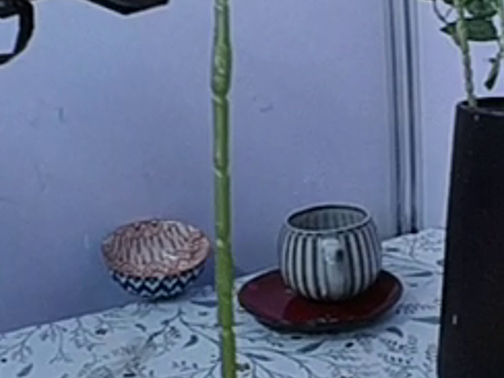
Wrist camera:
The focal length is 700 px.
### To slide the striped cup away from the centre of the photo, which side of it should I push, left or right?
Left.

### Could the gripper sweep through the whole left half of the photo and hit the striped cup?
No.

### Which half of a mirrored copy of this photo contains the small patterned bowl @ (162,244), right or left?
Right.

